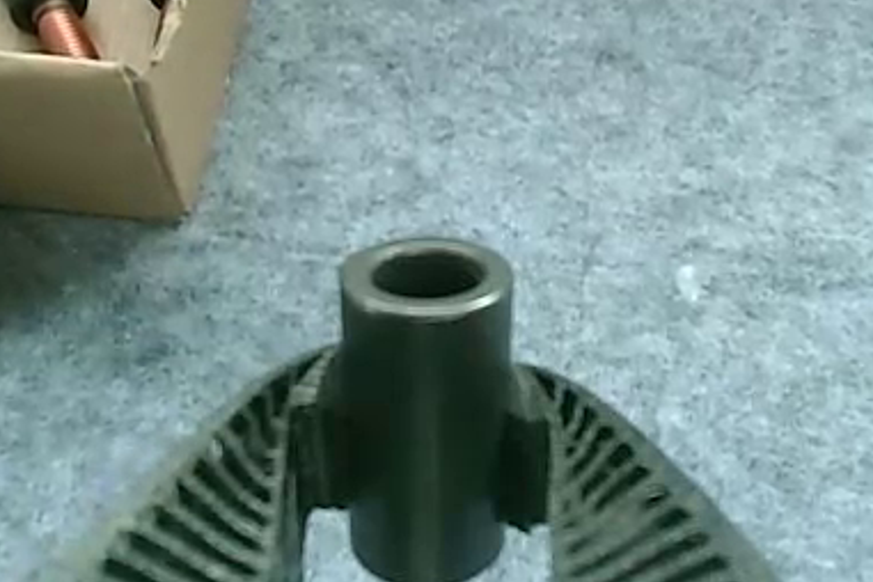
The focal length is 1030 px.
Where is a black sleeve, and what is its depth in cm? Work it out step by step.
Location: (422, 436)
Edges: (331, 412), (509, 412)
Size in pixels = 509 − 331 = 178 px
Real size ≈ 1.9 cm
Distance = focal length × real size ÷ size in pixels = 1030 × 1.9 ÷ 178 = 11.0 cm
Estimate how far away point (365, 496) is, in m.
0.109
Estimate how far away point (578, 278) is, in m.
0.221
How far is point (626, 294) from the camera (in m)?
0.219
